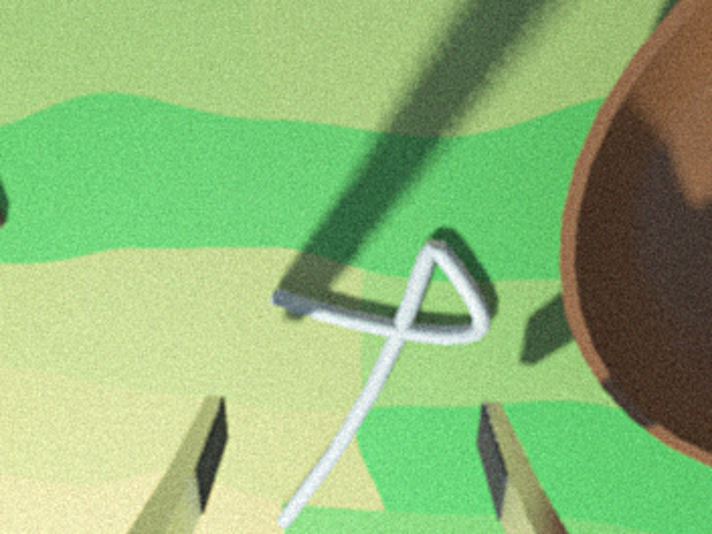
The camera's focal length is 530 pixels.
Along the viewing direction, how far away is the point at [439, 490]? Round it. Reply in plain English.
The photo places the point at [439, 490] at a depth of 0.18 meters.
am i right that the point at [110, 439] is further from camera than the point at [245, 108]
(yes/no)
yes
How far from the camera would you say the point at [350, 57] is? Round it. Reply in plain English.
The camera is separated from the point at [350, 57] by 0.13 meters.
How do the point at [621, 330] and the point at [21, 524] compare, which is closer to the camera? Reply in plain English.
In the comparison between the point at [621, 330] and the point at [21, 524], the closer to the camera is the point at [621, 330].
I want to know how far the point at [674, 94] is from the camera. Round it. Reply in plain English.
In this image, the depth of the point at [674, 94] is roughly 0.12 meters.
